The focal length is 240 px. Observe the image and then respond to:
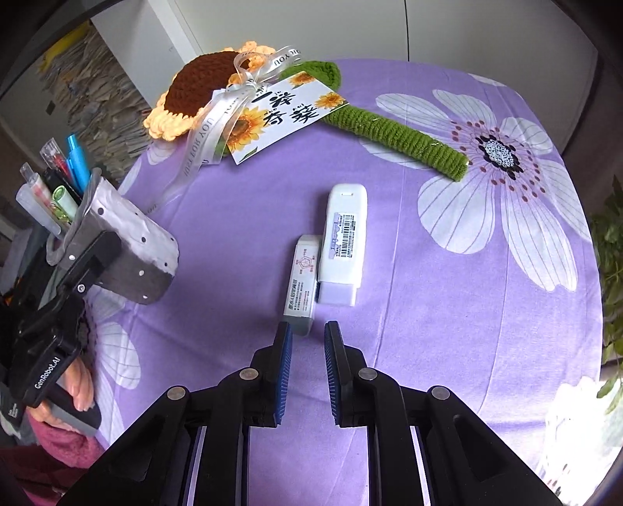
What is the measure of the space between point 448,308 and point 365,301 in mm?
51

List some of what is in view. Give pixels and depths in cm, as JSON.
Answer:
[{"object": "round table", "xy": [467, 311], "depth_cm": 11.8}, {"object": "green stem", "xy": [397, 132], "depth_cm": 15.4}, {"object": "crocheted sunflower", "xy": [195, 90], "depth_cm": 20.5}, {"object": "card", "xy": [280, 113], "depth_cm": 18.3}]

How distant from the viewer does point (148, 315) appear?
164 mm

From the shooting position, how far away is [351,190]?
0.143 metres

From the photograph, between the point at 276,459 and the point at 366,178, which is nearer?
the point at 276,459

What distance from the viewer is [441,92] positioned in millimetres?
199

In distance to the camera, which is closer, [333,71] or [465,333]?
[465,333]

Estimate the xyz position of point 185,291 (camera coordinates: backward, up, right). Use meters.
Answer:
(-0.164, -0.019, -0.094)

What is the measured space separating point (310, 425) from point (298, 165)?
0.621 ft

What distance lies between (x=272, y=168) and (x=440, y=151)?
13.8 cm

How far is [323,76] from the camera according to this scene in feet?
0.731

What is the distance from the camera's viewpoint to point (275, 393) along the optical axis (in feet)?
0.230

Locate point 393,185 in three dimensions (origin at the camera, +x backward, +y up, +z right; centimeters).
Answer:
(-16.2, 5.9, 6.2)

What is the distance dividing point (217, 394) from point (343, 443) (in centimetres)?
8.6

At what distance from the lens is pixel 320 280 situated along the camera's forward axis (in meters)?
0.133

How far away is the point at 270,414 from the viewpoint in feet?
0.208

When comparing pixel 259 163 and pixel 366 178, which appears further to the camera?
pixel 259 163

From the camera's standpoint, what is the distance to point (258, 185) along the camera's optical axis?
0.189m
